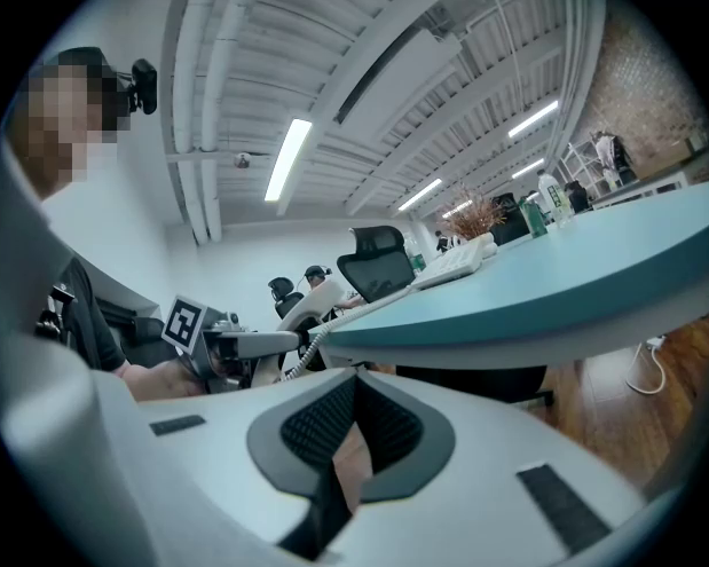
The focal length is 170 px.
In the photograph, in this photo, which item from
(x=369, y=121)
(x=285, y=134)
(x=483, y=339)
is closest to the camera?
(x=483, y=339)

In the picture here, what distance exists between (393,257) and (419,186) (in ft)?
12.911

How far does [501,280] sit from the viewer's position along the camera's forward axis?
6.40 inches

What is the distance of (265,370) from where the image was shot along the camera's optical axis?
0.668ft

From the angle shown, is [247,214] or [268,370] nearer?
[268,370]

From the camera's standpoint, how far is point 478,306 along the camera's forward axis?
4.95 inches

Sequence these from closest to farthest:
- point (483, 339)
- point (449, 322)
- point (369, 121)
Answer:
1. point (483, 339)
2. point (449, 322)
3. point (369, 121)

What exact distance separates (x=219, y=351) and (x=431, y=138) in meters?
3.404

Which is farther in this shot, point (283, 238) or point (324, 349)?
point (283, 238)

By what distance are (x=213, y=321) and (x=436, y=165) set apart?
4.710 metres

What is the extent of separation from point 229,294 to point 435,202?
521.7 centimetres

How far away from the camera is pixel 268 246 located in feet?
8.880

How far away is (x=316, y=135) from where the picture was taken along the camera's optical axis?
165.9 centimetres

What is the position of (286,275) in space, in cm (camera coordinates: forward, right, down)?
(274.2, -111.0, -13.0)

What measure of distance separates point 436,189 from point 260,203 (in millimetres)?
4207

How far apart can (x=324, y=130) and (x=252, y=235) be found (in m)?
1.947

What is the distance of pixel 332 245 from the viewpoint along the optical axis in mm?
3305

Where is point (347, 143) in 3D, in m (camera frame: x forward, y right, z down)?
(2.239, -0.119, -2.159)

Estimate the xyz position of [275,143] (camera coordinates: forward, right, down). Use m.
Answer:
(1.802, -1.056, -1.839)

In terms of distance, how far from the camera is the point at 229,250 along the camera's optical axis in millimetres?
2380

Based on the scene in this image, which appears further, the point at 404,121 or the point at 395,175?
the point at 395,175

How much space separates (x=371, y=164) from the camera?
9.242 feet

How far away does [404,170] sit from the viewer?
322.5 centimetres
